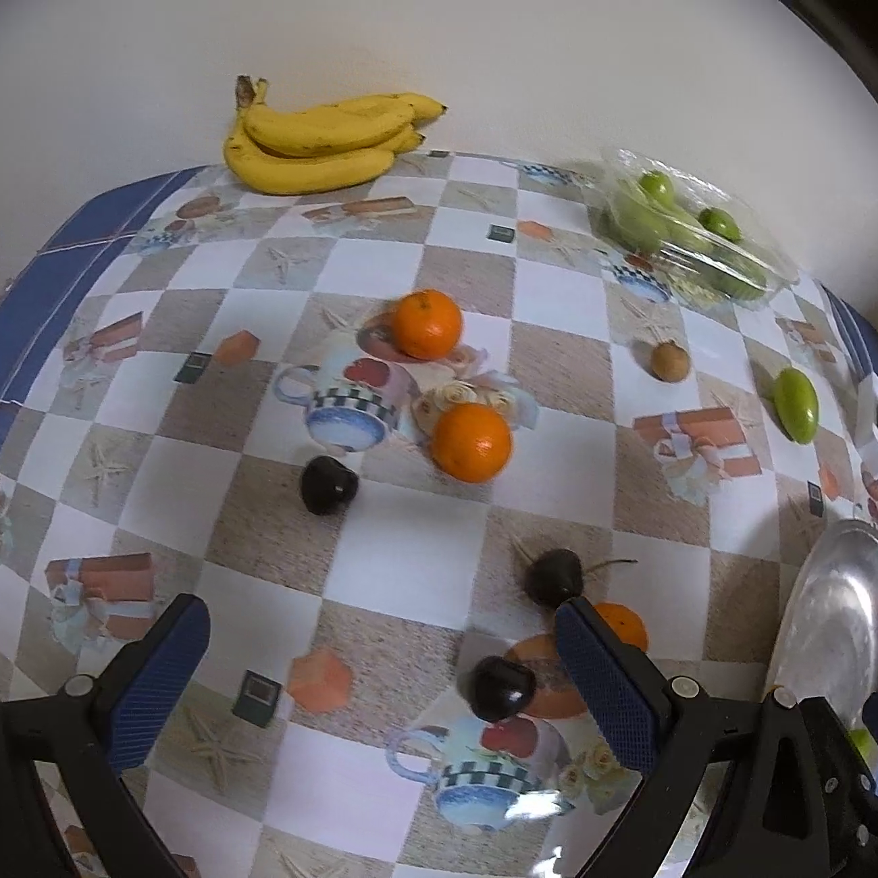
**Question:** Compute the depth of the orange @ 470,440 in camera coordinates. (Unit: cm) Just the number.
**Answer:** 17.7

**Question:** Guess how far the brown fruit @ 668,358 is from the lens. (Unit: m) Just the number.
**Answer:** 0.198

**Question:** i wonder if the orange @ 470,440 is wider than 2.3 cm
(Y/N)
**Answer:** Y

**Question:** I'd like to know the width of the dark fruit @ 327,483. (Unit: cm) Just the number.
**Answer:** 2.6

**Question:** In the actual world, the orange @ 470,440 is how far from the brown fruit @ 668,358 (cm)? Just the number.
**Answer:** 14.7

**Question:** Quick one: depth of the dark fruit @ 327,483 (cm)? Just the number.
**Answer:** 18.8

